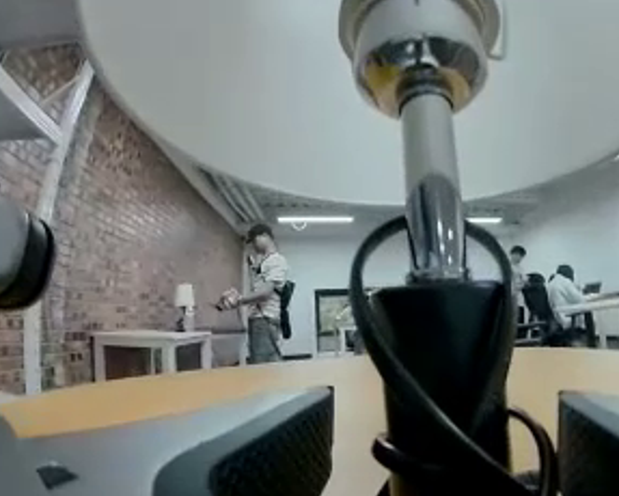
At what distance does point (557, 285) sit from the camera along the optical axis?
273.0cm

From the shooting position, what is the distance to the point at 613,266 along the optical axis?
3049 millimetres

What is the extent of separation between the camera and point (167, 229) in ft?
11.198

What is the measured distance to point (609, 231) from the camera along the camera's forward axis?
3.102 meters

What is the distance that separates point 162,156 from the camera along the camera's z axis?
3224mm

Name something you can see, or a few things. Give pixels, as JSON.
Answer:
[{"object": "lamp", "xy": [190, 3]}]

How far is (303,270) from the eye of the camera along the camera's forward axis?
17.883ft
